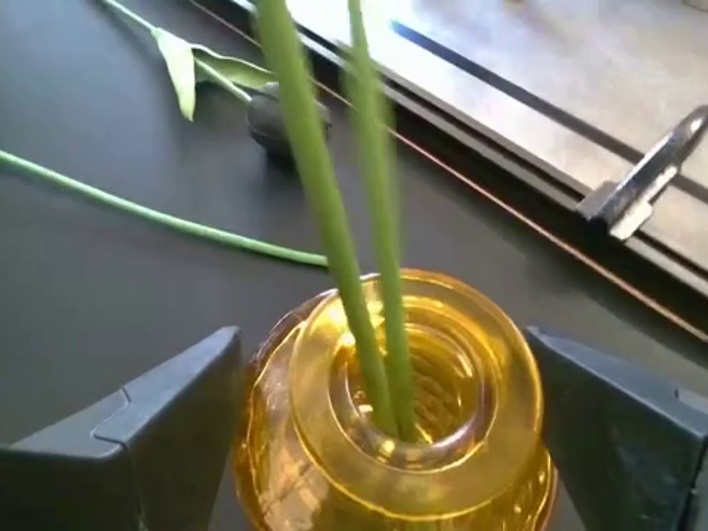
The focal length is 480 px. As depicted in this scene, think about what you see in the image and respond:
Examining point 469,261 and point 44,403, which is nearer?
point 44,403

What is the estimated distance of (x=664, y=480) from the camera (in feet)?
0.22

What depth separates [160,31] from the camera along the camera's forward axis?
0.976 feet

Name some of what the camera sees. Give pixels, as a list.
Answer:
- amber glass vase [509,390]

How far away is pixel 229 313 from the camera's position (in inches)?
7.85

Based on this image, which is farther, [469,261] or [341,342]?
[469,261]

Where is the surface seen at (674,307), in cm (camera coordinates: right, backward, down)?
(13.8, -20.8, 1.8)

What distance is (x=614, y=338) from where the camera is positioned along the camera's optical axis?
0.661 feet

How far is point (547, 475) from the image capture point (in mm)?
94

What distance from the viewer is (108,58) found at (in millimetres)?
297

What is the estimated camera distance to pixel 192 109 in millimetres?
260

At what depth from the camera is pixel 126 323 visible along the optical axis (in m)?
0.19

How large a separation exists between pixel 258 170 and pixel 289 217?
0.04 m

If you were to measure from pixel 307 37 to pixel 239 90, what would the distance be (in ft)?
0.21

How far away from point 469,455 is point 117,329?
159mm

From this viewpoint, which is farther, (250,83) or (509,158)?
(250,83)

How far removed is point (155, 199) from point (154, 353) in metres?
0.08

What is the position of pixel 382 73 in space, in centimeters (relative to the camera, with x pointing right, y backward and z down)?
(1.7, -27.9, -11.2)
